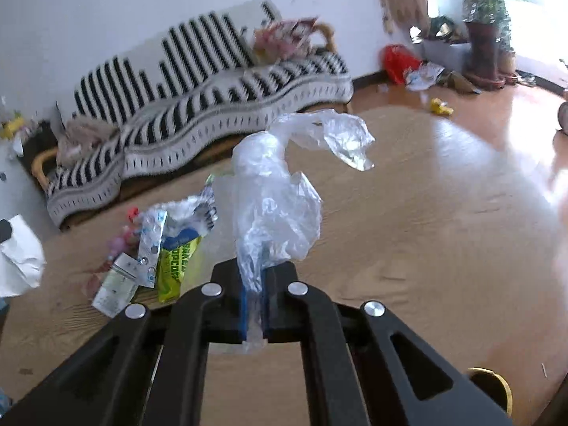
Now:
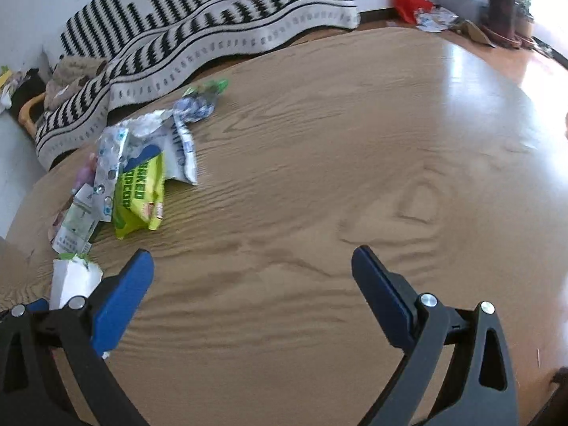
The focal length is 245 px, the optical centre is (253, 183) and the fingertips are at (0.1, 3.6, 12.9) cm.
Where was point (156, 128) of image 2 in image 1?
[190, 214]
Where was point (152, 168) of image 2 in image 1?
[193, 248]
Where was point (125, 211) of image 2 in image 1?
[173, 281]
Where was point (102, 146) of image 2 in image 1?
[144, 225]
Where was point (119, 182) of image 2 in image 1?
[165, 257]
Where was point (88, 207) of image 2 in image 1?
[130, 275]
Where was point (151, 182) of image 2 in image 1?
[193, 259]
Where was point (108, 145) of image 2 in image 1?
[150, 225]
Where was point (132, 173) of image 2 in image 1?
[177, 251]
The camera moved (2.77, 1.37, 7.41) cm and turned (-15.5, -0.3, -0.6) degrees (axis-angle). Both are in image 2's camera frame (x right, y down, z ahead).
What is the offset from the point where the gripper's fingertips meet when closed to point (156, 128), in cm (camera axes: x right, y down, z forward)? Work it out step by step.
In image 1: (190, 214)
Lens distortion: too large to triangulate
Depth ~ 26.4 cm
Right of the camera ~ -11.4 cm
Down from the camera ~ -6.4 cm
Offset = (right, down, depth) - fingertips = (-11.4, -6.4, 26.4) - (0.1, 3.6, 12.9) = (-11.5, -10.0, 13.5) cm
Between the fingers? no
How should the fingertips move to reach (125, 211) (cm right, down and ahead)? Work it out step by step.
In image 1: (173, 281)
Lens distortion: too large to triangulate
Depth ~ 21.0 cm
Right of the camera ~ -12.3 cm
Down from the camera ~ 2.7 cm
Offset = (right, down, depth) - fingertips = (-12.3, 2.7, 21.0) - (0.1, 3.6, 12.9) = (-12.4, -0.9, 8.1) cm
Between the fingers? no
